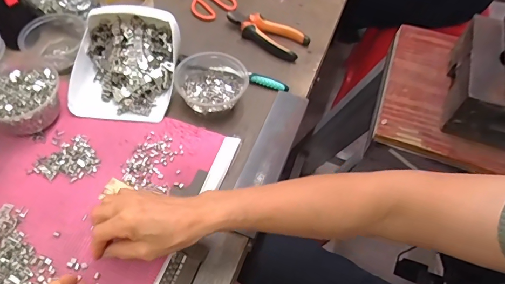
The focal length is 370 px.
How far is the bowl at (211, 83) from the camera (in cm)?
57.1
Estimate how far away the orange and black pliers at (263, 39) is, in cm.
65.5
